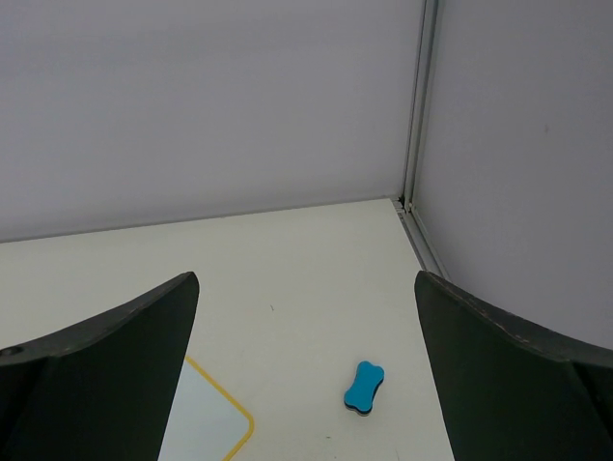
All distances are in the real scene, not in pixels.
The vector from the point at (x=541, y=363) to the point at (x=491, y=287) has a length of 0.570 meters.
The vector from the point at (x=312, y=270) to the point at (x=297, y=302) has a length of 0.086 meters.
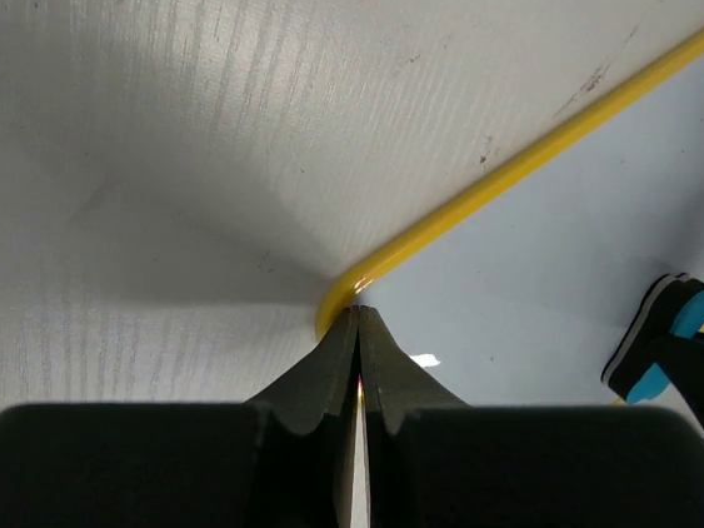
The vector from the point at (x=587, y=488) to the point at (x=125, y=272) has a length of 0.110 meters.
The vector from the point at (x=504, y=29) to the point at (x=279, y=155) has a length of 0.071 meters.
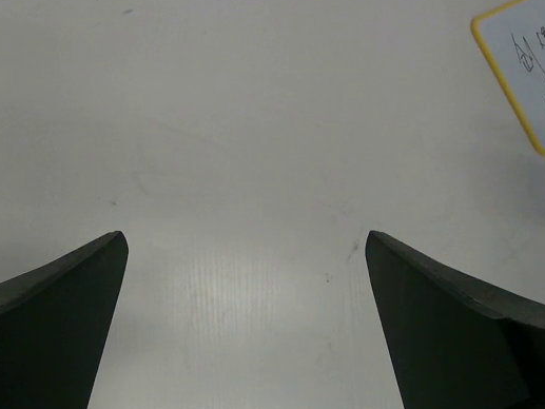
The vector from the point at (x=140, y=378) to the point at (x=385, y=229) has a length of 0.275 meters.
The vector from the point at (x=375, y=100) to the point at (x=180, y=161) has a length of 0.236 meters.
